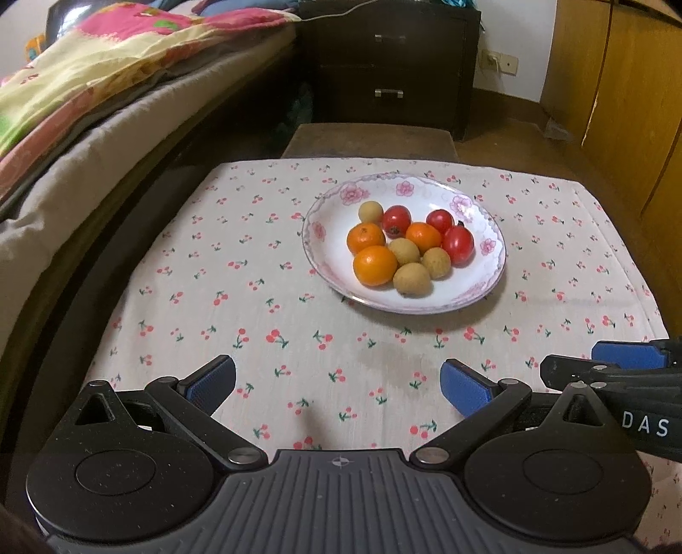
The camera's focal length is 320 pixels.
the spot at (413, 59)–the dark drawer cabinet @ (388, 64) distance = 0.083 metres
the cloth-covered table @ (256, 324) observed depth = 0.258 metres
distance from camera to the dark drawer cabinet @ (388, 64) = 0.825 metres
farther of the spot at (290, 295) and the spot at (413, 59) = The spot at (413, 59)
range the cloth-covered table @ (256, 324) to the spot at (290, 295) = 0.040 metres
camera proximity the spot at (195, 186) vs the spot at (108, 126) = The spot at (108, 126)
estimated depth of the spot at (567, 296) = 0.262 metres
